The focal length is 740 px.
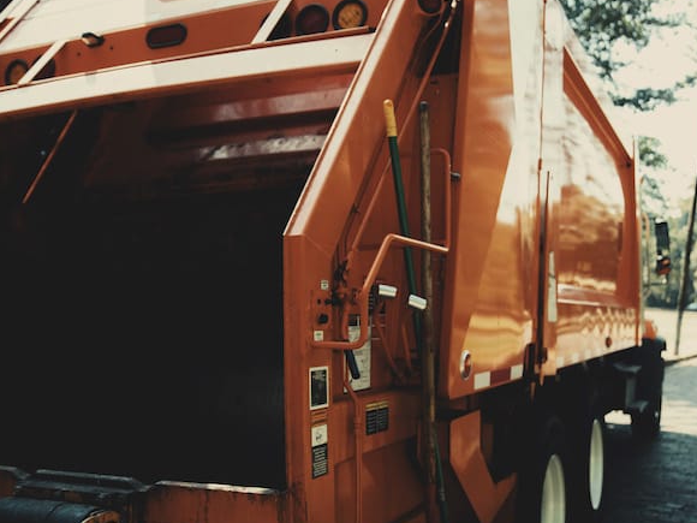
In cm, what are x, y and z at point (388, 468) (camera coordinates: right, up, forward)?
(15, -76, 266)

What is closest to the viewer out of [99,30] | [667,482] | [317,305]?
[317,305]

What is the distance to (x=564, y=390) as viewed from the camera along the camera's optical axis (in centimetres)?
459

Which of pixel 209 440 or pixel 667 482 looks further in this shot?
pixel 667 482

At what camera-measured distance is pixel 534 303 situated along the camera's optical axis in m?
3.74

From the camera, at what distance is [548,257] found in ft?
12.9

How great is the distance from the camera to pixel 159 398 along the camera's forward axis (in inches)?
116

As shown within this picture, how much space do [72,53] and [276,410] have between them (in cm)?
213

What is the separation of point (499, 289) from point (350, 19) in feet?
4.28

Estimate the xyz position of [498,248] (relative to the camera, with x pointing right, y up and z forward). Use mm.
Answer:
(661, 58, 3204)

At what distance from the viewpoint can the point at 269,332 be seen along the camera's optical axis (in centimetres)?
301

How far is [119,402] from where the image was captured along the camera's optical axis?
2976 mm

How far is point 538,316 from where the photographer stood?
3812mm

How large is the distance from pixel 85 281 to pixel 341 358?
165 centimetres

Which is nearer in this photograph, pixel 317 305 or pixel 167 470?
pixel 317 305

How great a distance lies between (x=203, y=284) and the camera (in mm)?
3311

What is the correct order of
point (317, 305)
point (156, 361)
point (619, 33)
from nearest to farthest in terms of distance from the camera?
point (317, 305), point (156, 361), point (619, 33)

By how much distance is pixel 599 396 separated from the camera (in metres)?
5.55

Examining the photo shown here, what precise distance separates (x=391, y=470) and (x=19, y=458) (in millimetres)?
1395

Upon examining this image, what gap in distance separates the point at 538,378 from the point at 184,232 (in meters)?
1.93

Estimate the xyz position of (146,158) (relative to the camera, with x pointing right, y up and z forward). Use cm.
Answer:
(-101, 52, 392)

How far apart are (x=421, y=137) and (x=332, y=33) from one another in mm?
544
